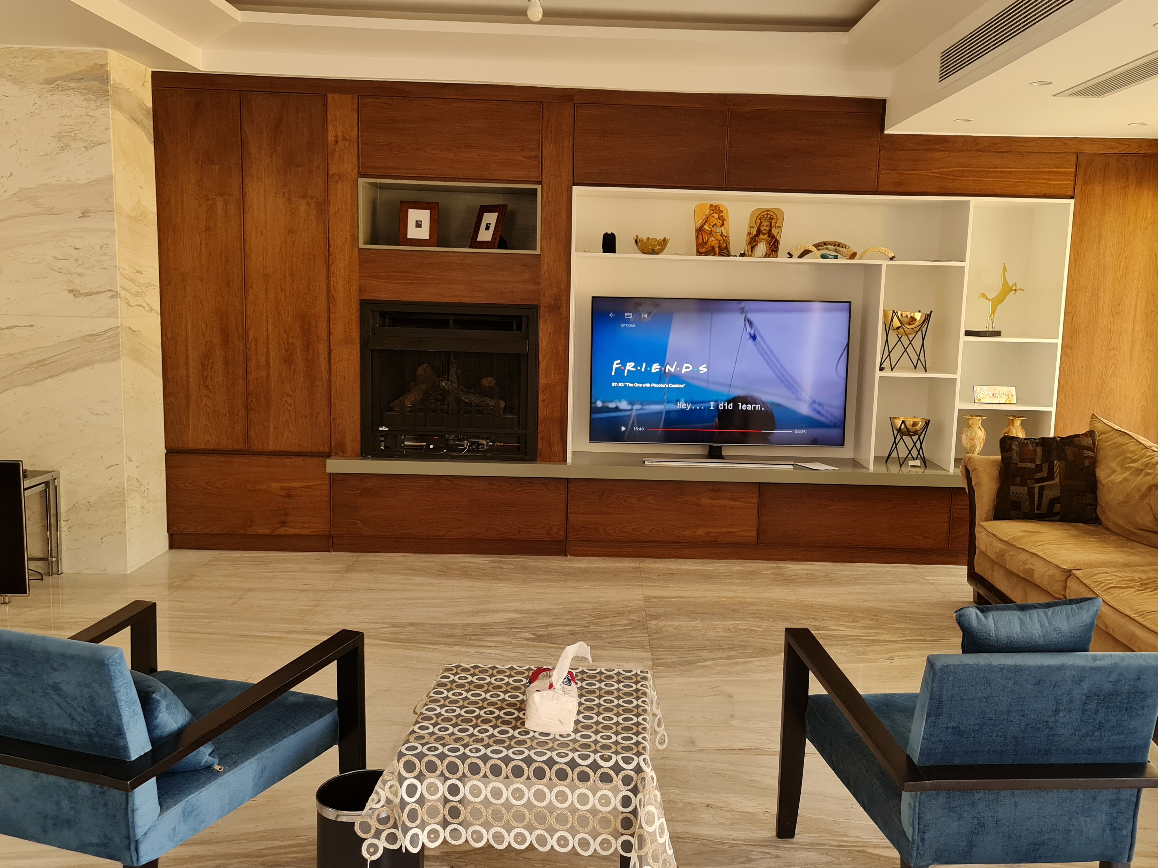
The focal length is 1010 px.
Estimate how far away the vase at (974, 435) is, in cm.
580.1
